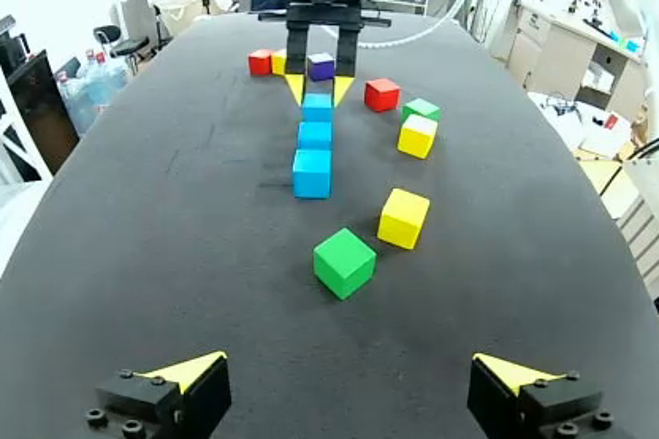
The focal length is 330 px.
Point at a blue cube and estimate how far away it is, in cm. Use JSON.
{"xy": [312, 165], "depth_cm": 27.2}
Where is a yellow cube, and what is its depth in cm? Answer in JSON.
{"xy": [404, 213], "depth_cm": 24.6}
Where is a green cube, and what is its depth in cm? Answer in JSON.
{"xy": [344, 260], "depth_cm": 21.7}
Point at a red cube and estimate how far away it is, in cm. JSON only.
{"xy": [380, 91], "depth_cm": 36.3}
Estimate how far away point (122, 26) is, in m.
2.017
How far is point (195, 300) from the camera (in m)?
0.221
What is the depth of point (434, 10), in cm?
230.5
